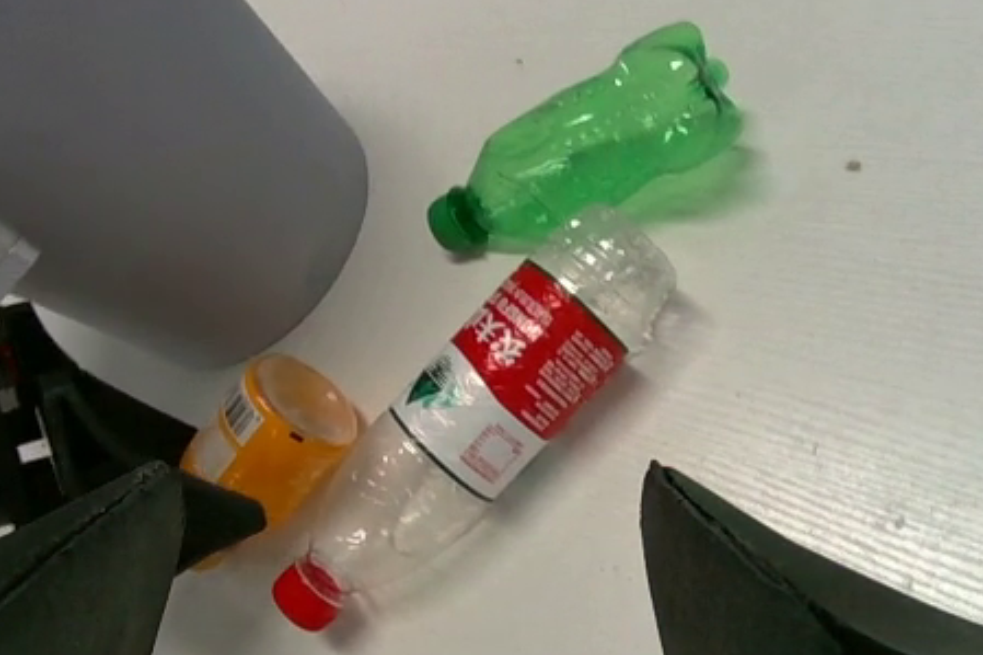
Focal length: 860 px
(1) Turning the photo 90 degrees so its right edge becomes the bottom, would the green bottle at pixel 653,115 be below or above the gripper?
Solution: below
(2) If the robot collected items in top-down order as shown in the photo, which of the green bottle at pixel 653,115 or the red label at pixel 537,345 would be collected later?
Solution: the red label
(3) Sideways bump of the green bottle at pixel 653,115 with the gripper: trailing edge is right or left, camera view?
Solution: left
